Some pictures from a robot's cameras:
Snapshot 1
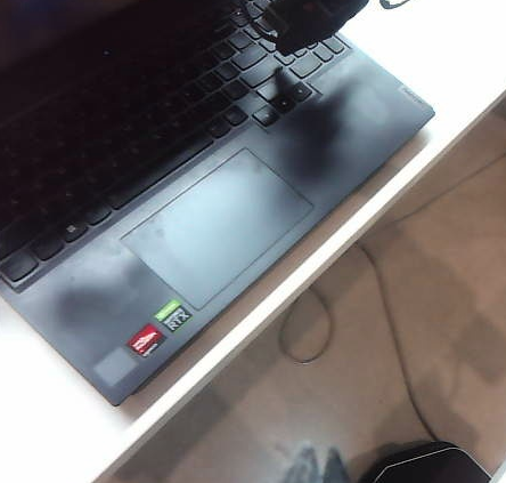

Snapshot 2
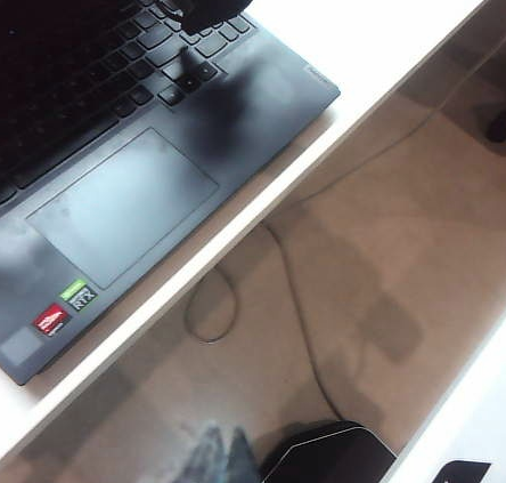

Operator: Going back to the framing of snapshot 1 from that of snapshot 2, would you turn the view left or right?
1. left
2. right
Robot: 1
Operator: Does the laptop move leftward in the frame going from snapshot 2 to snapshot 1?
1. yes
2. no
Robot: 2
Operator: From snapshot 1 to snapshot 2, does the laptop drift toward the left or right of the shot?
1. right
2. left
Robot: 2
